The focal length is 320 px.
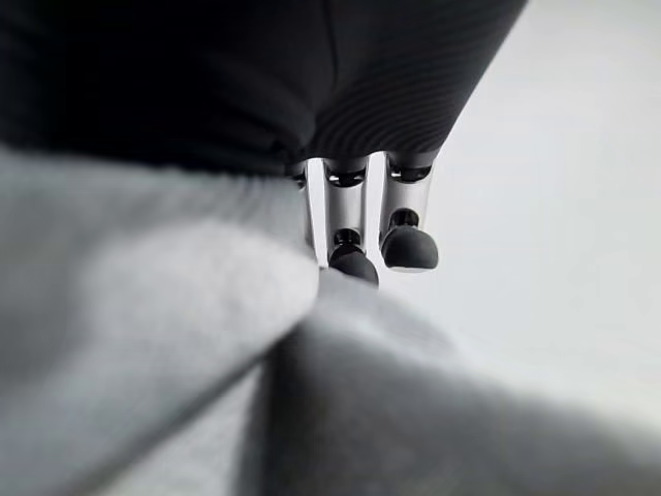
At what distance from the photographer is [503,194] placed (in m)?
0.506

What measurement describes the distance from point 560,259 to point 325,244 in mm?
484

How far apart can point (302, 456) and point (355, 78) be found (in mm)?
74

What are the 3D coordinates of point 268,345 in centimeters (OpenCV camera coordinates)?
(-1.0, 1.7, 6.7)

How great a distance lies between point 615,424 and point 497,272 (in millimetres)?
491

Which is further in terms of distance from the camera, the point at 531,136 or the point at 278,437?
the point at 531,136

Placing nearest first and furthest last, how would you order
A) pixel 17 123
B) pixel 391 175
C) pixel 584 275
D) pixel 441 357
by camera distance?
pixel 17 123, pixel 441 357, pixel 391 175, pixel 584 275

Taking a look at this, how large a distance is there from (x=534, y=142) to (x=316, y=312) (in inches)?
22.91

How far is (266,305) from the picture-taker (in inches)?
2.61

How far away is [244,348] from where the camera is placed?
63mm

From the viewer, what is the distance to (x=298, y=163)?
8.3cm

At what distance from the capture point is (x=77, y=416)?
1.84 inches

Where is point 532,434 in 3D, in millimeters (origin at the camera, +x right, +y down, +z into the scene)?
(41, 32, 61)

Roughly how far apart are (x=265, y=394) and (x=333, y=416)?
0.014 metres

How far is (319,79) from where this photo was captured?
6.2 centimetres

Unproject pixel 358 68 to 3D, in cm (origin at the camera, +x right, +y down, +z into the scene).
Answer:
(0.9, -3.8, 6.4)

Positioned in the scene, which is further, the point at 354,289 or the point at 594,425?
the point at 354,289

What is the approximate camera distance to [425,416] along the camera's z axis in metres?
0.062

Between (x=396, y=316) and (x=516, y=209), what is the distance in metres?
0.518

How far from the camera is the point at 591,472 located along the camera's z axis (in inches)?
2.26

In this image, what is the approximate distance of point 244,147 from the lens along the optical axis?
64 mm

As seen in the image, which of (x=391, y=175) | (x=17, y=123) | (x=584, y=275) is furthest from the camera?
(x=584, y=275)

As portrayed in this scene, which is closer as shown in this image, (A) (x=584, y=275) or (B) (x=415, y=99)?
(B) (x=415, y=99)
